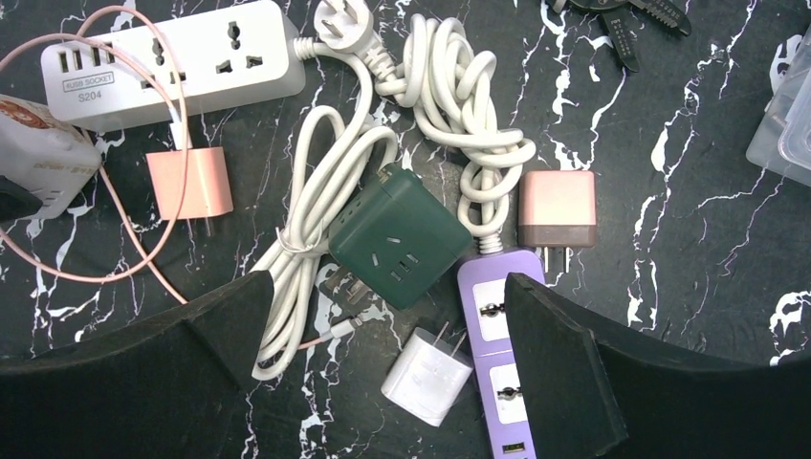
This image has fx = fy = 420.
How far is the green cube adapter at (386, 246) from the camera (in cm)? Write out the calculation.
Actual span ≈ 5.6 cm
Opposite edges: (357, 276), (434, 199)
Apparent span = √((434 − 357)² + (276 − 199)²) = 109 px
Depth = focal length × actual span / apparent span = 420 × 5.6 / 109 = 21.6 cm
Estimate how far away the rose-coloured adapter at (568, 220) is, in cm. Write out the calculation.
Actual span ≈ 4.3 cm
Opposite edges: (518, 220), (596, 220)
Apparent span = 596 − 518 = 78 px
Depth = focal length × actual span / apparent span = 420 × 4.3 / 78 = 23.2 cm
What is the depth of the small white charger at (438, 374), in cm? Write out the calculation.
Actual span ≈ 4.1 cm
Opposite edges: (402, 352), (462, 388)
Apparent span = √((462 − 402)² + (388 − 352)²) = 70 px
Depth = focal length × actual span / apparent span = 420 × 4.1 / 70 = 24.6 cm
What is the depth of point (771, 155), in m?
0.24
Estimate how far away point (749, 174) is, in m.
0.25
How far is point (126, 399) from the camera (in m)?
0.07
